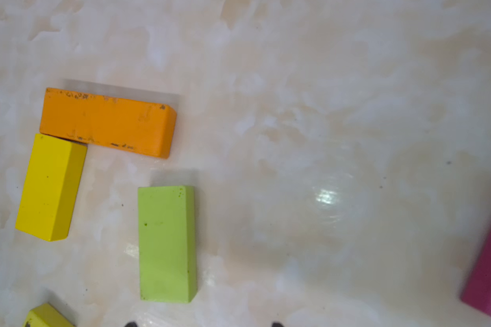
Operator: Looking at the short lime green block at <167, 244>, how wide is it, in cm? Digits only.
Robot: 3.2
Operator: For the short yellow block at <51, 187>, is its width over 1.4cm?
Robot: Yep.
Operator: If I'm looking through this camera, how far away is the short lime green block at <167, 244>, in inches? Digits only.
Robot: 5.7
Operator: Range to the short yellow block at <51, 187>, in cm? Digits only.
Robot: 16.4
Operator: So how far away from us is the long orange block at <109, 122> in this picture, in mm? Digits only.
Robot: 156
